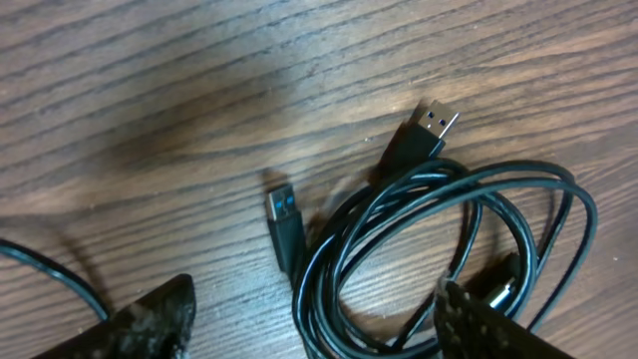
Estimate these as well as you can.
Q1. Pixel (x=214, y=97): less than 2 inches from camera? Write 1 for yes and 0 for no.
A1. 0

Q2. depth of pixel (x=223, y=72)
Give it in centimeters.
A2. 12.5 centimeters

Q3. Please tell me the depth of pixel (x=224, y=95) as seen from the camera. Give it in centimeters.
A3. 12.8 centimeters

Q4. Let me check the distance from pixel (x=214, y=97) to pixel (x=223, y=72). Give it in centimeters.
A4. 1.0 centimeters

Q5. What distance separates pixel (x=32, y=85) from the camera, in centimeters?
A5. 11.3 centimeters

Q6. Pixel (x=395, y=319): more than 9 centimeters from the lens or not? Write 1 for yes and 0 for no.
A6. 1

